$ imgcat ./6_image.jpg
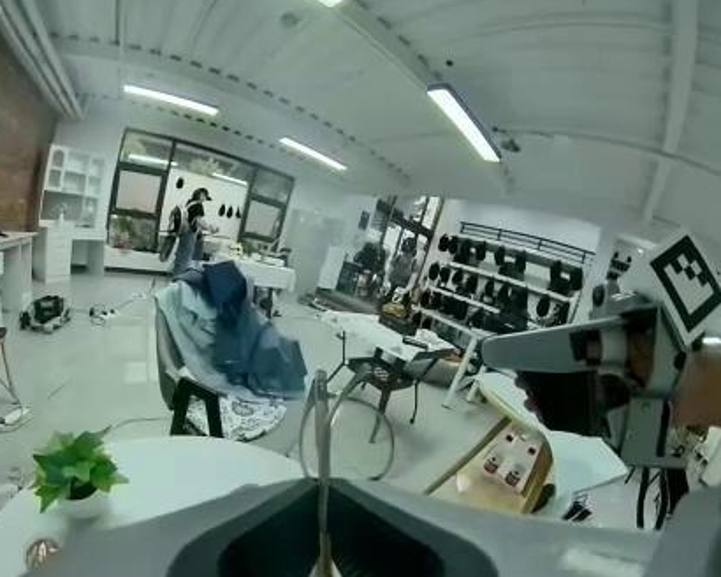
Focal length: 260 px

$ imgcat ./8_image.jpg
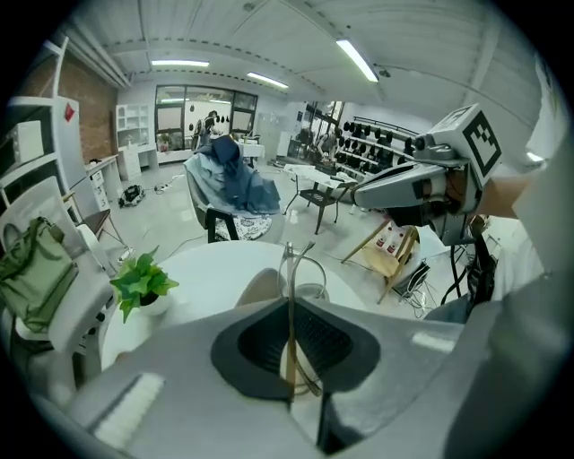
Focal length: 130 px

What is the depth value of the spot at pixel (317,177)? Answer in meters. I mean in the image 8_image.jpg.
1.23 metres

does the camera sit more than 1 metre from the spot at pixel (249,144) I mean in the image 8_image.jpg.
Yes

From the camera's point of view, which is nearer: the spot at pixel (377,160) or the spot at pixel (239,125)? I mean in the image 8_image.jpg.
The spot at pixel (377,160)

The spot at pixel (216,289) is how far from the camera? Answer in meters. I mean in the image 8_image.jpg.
0.22 metres

